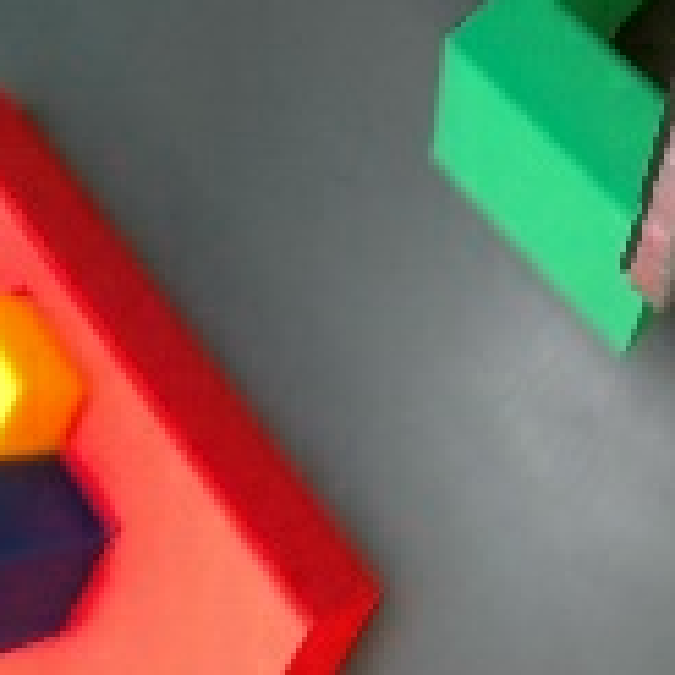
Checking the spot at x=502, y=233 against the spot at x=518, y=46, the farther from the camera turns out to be the spot at x=502, y=233.
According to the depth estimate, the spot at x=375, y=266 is 0.301 metres from the camera.
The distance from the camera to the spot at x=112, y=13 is 0.361 metres.
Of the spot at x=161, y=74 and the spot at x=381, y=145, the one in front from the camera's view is the spot at x=381, y=145.
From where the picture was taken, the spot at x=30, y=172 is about 0.335 metres away.
